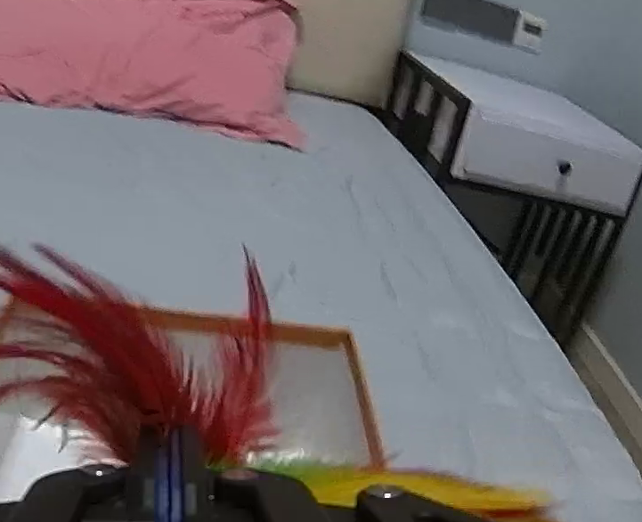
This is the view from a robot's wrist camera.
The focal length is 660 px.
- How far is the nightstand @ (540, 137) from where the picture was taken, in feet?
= 4.0
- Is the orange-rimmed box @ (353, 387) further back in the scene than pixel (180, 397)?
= yes
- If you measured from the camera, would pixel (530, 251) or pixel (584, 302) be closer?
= pixel (584, 302)
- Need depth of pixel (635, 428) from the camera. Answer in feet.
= 4.8
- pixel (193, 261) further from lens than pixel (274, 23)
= no
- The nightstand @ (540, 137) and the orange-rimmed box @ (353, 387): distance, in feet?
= 3.2
